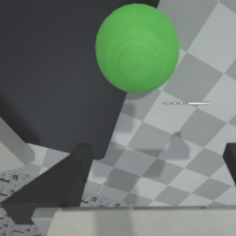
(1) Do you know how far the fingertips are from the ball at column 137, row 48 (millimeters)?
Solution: 69
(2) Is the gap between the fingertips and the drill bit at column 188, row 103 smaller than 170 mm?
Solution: yes
